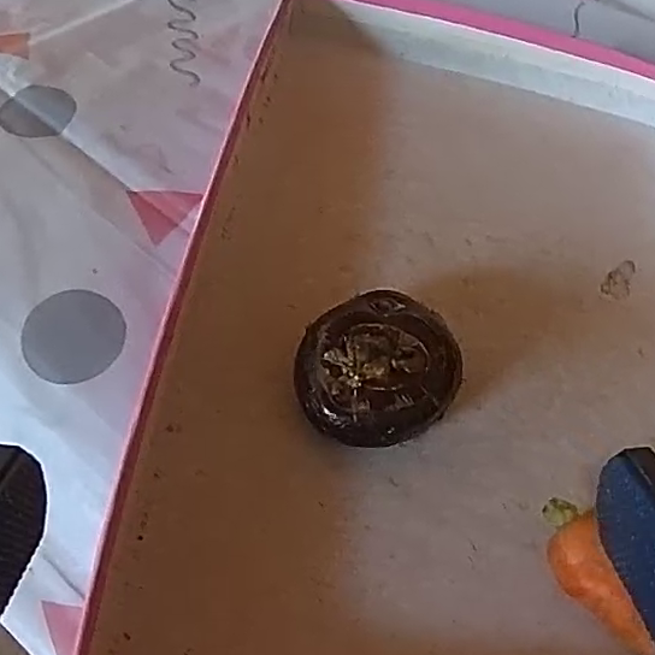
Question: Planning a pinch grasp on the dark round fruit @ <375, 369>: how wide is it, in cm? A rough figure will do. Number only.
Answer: 4

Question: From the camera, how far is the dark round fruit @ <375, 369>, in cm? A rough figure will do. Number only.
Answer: 19

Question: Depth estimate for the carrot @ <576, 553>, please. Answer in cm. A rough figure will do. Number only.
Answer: 17

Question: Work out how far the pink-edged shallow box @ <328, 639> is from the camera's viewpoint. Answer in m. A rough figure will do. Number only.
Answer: 0.16

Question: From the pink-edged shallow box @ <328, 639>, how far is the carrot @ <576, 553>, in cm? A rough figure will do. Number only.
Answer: 6

